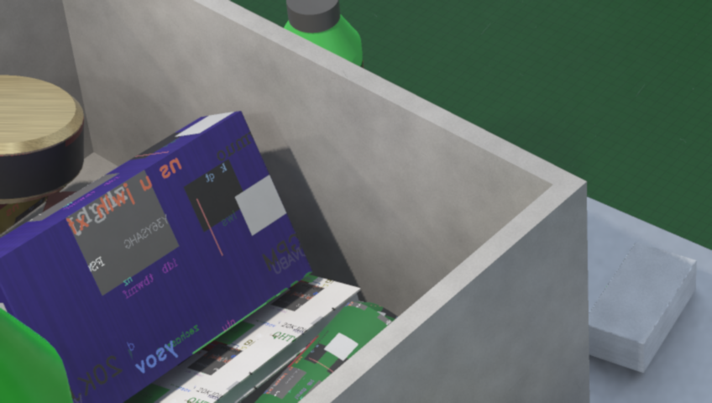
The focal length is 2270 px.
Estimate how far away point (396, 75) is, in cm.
259.1
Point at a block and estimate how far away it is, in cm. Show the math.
Location: (640, 306)
Edges: (607, 285), (672, 325)
Size in pixels = √((672 − 607)² + (325 − 285)²) = 76 px
Real size ≈ 4.1 cm
Depth = focal length × real size / size in pixels = 2270 × 4.1 / 76 = 122.5 cm
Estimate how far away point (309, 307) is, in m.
1.182
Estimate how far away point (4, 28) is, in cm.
127.0
